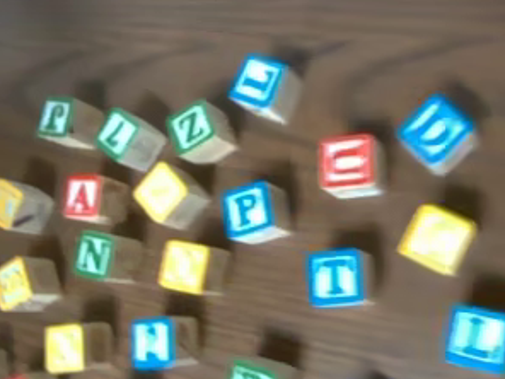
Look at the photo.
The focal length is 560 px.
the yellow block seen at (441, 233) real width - 0.032 meters
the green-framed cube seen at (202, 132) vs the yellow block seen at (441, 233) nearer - The yellow block
